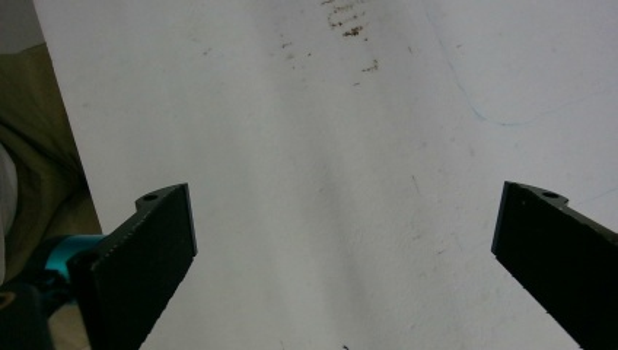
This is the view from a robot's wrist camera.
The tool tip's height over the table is 12.7 cm.
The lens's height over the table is 24.0 cm.
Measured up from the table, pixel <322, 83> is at 0.0 cm.
